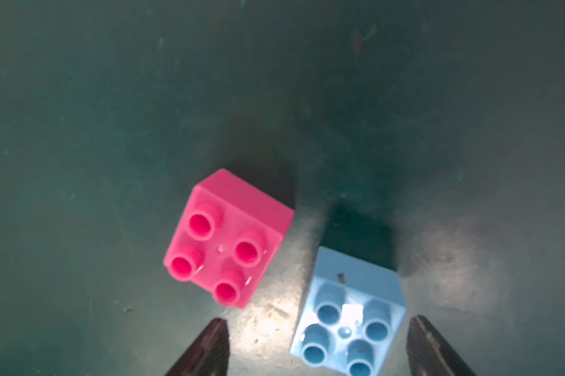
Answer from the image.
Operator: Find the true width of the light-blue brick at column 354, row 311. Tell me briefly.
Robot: The physical width of the light-blue brick at column 354, row 311 comes out to 3.0 centimeters.
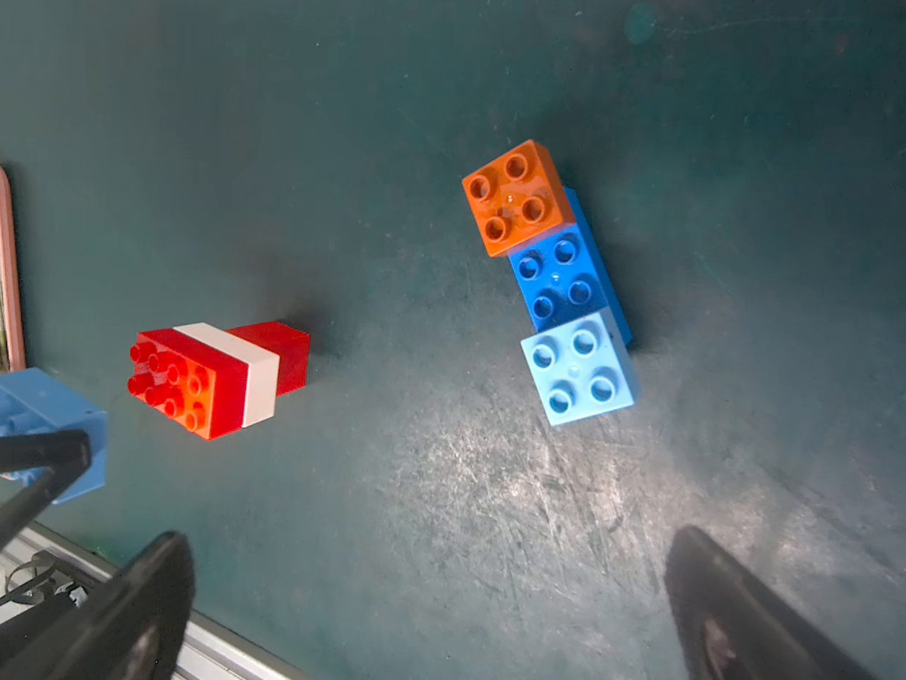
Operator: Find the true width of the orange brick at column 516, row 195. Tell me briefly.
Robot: The physical width of the orange brick at column 516, row 195 comes out to 3.4 centimeters.
